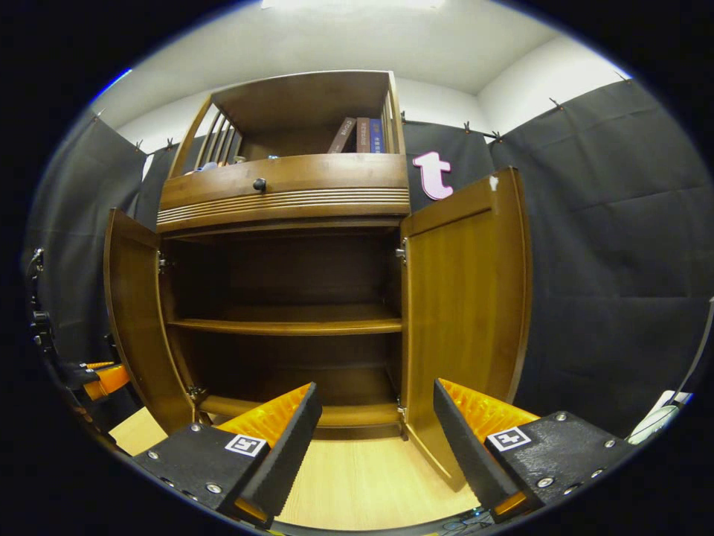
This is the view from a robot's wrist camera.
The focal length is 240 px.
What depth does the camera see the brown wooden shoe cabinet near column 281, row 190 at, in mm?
It's about 441 mm away.
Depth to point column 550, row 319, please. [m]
0.866 m, roughly.
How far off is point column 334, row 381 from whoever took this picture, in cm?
The depth is 75.9 cm.
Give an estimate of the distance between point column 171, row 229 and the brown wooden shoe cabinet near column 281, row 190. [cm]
Around 29.3 cm.
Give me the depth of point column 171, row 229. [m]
Looks like 0.430 m.
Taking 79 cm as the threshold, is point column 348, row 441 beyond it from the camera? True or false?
False
